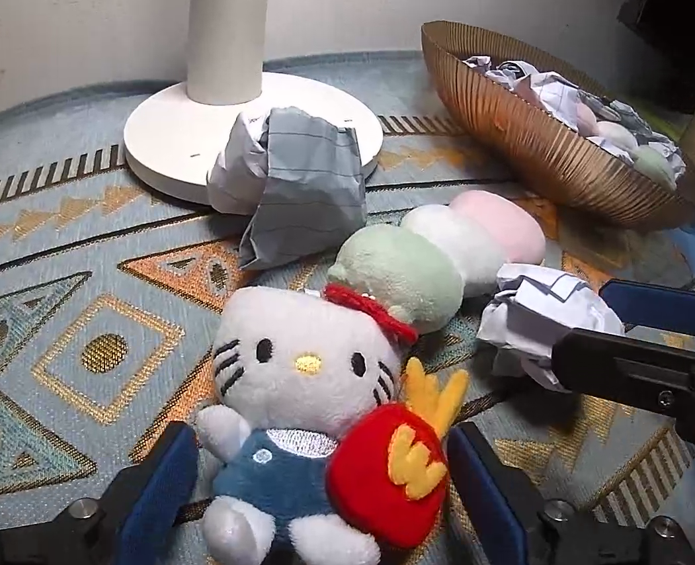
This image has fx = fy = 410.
- What's the depth to the three-ball dango plush at pixel column 443, row 255? Round it.
- The estimated depth of the three-ball dango plush at pixel column 443, row 255 from the camera is 15 centimeters.
- Need the farther of the spot at column 237, row 313 and the grey crumpled paper at pixel column 297, row 196 from the camera.
- Ranking the spot at column 237, row 313 and the grey crumpled paper at pixel column 297, row 196 by depth, the farther comes out as the grey crumpled paper at pixel column 297, row 196.
- Compare the depth of the spot at column 92, row 160 and the white cat plush at pixel column 304, row 421. Which is farther?
- Given the spot at column 92, row 160 and the white cat plush at pixel column 304, row 421, the farther one from the lens is the spot at column 92, row 160.
- At what distance from the camera does the spot at column 100, row 84 appear? Round it.
- The picture puts the spot at column 100, row 84 at a depth of 25 centimeters.
- At what distance from the camera does the woven basket at pixel column 522, row 123 appear? Round it.
- Along the camera's viewing axis, the woven basket at pixel column 522, row 123 is 19 centimeters out.
- If I'm looking through this camera, how far away is the crumpled white paper ball at pixel column 542, row 321? Round it.
- The distance between the lens and the crumpled white paper ball at pixel column 542, row 321 is 12 centimeters.
